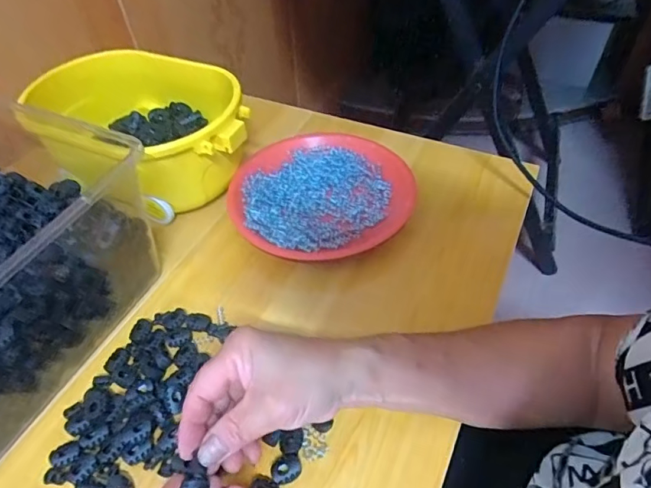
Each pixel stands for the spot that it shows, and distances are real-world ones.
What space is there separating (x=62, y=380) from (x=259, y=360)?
212 millimetres

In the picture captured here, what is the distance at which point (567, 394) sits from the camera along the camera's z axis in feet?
1.07

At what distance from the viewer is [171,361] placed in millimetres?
383

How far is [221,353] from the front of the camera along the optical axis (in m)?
0.29

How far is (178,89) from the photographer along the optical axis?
55.6 centimetres

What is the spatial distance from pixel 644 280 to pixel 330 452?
90.6cm

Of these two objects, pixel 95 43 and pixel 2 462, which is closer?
pixel 2 462

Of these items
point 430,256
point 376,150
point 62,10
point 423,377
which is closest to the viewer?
point 423,377

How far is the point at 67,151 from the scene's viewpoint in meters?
0.47

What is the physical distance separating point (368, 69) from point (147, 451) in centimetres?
93.4

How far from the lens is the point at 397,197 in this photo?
48.8cm

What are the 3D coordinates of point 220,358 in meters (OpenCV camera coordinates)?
(-0.065, 0.071, 0.287)

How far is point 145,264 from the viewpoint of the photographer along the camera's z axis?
17.07 inches

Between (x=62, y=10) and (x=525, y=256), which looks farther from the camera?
(x=525, y=256)

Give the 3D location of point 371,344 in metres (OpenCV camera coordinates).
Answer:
(0.031, 0.067, 0.307)

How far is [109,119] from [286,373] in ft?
1.53

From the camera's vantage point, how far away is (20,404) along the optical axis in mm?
351

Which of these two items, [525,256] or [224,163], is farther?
[525,256]

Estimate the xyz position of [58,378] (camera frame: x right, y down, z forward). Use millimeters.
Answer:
(-218, 110, 378)

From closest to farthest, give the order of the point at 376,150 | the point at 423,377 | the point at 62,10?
the point at 423,377
the point at 376,150
the point at 62,10

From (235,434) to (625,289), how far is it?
0.98m

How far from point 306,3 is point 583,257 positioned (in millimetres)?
775

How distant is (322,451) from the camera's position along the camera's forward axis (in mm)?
339
